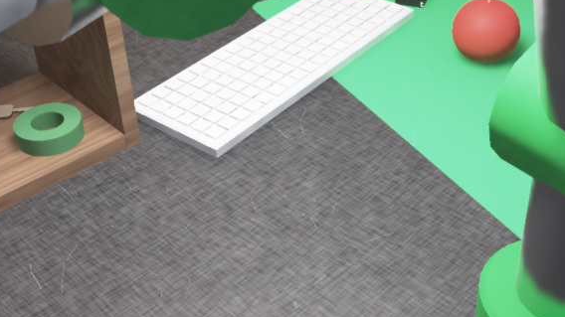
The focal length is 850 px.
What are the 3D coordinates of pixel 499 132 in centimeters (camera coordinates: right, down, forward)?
(14.2, -1.7, 54.8)

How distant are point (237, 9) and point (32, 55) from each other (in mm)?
725

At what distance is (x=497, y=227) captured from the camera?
0.74 metres

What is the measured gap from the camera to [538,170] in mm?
538

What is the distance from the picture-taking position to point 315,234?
0.75m

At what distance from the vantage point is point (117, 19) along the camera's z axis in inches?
30.67

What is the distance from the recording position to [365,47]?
982mm

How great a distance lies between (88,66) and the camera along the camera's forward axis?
0.84 metres

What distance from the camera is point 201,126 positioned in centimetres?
85.2

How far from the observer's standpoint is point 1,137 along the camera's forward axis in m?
0.85

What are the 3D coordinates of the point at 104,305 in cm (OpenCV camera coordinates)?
(-14.1, 11.7, 69.1)
